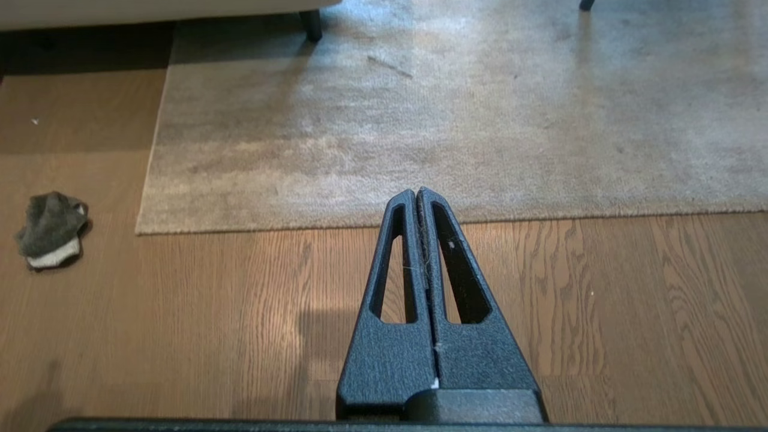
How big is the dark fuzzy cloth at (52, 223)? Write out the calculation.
True size: about 12.6 cm
Edges: (40, 256), (64, 195)
Size in pixels = sqrt((64 - 40)^2 + (256 - 195)^2) = 66 px
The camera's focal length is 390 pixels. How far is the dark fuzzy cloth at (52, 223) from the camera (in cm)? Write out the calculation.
Depth = focal length * true size / size in pixels = 390 * 12.6 / 66 = 74.5 cm
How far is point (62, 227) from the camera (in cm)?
74.4
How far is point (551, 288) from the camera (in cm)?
68.0
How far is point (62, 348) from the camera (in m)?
0.703
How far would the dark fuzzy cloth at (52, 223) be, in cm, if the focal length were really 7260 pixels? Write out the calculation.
Depth = focal length * true size / size in pixels = 7260 * 12.6 / 66 = 1386.0 cm
